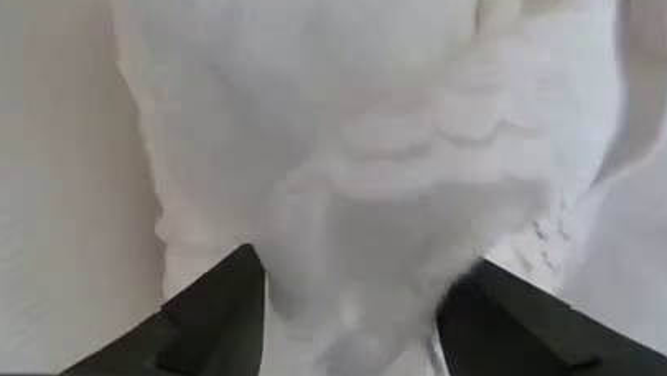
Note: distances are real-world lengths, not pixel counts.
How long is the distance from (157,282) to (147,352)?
0.191 metres

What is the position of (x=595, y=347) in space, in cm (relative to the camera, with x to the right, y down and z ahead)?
(3.2, 1.9, 6.8)

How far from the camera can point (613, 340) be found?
70mm

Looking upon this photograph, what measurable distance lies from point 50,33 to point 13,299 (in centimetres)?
12.2

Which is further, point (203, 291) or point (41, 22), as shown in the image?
point (41, 22)

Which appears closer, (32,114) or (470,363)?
(470,363)

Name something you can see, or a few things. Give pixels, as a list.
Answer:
- crumpled white garment [369, 124]

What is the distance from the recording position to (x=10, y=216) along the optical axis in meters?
0.232

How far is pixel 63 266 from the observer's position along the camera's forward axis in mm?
238

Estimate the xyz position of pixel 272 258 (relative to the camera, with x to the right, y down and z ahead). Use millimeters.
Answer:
(-12, 13, 101)

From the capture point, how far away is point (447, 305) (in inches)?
3.80

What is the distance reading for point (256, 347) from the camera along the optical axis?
0.094 m

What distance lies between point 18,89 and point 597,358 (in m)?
0.238

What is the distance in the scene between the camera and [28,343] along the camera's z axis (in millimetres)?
243

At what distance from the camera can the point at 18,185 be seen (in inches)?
9.03

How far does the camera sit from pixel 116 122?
22.8 cm

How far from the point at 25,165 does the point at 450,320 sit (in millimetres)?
209

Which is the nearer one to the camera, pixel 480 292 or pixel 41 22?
pixel 480 292
